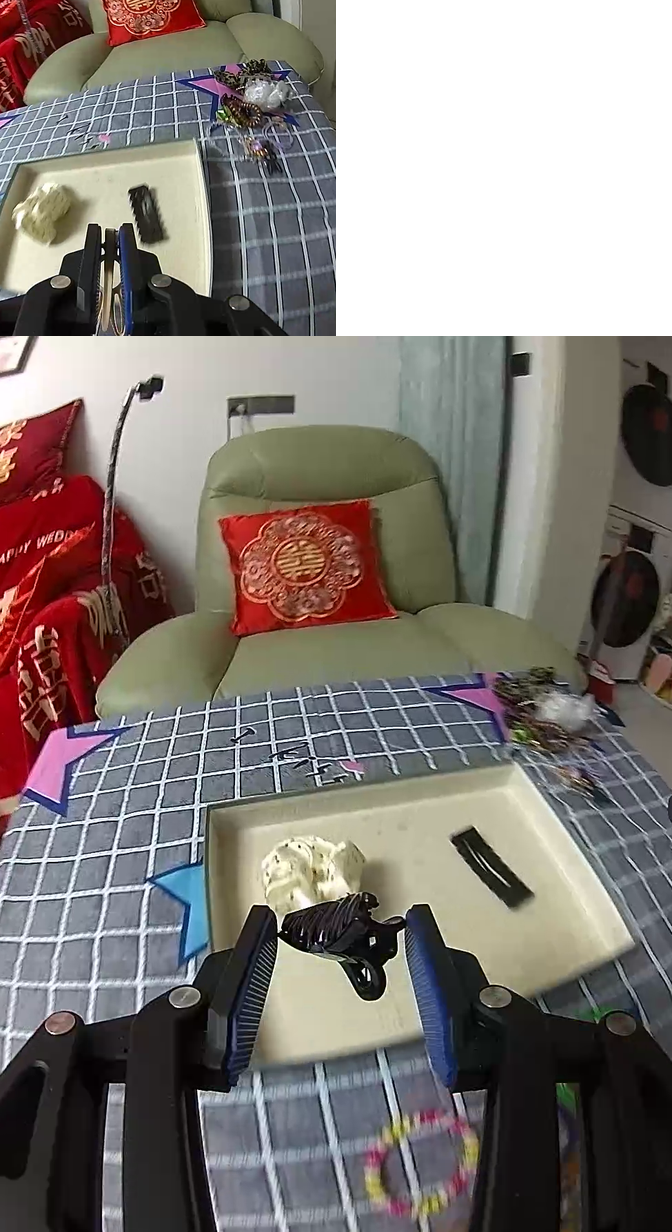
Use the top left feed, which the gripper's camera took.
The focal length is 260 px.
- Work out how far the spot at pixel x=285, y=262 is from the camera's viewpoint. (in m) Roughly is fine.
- about 0.25 m
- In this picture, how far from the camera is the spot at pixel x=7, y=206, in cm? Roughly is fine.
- about 33 cm
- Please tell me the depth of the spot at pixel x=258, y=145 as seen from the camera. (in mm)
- about 353 mm
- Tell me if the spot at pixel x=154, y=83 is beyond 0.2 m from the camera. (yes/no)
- yes
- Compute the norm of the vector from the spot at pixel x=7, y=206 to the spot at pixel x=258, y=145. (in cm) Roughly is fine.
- about 39 cm
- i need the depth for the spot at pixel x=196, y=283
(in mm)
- about 255 mm
